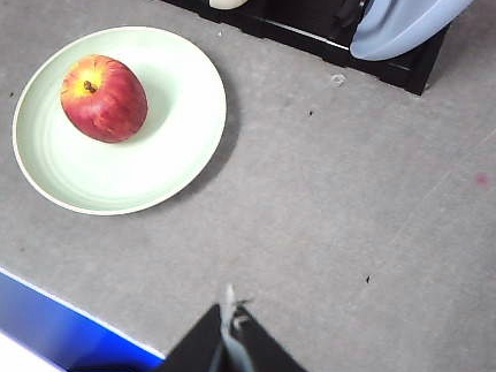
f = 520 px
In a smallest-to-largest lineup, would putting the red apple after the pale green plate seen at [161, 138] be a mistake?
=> yes
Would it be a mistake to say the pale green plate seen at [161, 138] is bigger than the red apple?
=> no
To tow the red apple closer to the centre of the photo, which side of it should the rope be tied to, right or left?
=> right
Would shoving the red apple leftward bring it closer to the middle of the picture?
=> no
